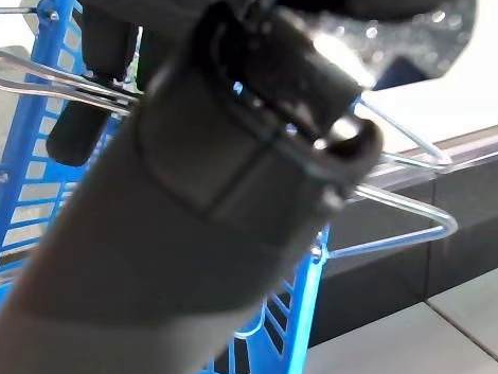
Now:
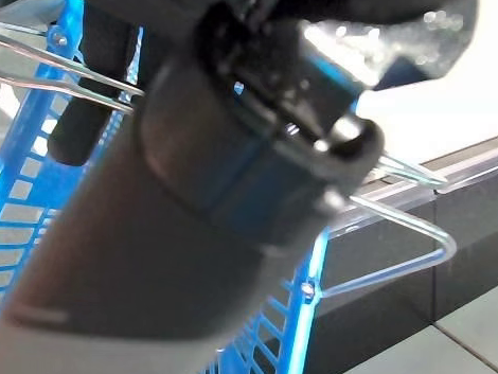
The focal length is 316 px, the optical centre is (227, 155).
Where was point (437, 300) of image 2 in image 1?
[430, 278]
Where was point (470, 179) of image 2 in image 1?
[476, 160]
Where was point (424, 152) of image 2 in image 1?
[430, 133]
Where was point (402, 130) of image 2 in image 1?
[409, 110]
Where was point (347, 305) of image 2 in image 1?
[339, 277]
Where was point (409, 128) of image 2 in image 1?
[417, 109]
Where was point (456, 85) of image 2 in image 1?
[469, 66]
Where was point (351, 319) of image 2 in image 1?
[343, 290]
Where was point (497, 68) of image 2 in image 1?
out of view
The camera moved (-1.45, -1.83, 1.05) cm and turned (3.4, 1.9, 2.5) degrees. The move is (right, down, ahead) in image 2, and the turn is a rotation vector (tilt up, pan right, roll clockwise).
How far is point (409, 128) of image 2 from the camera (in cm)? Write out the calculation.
Same point in image 1: (417, 109)
Lens distortion: small
With the camera's turn undone = (417, 109) rotated by (-3.4, -1.9, -2.5) degrees = (400, 121)
Disparity in x = 400 - 409 = -9 px, too small to triangulate
Depth ~ 70.1 cm
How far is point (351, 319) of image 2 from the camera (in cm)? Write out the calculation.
Same point in image 1: (343, 290)
Lens distortion: small
With the camera's turn undone = (343, 290) rotated by (-3.4, -1.9, -2.5) degrees = (340, 306)
Disparity in y = 306 - 319 = -13 px
Pixels from centre = 306 - 155 = 151 px
Depth = (focal length * move down - pixels from centre * move ahead) / disparity = (316 * (-1.83) - 151 * 1.05) / (-13) = (-578.28 - 158.55) / (-13) = -736.83 / (-13) = 56.7 cm
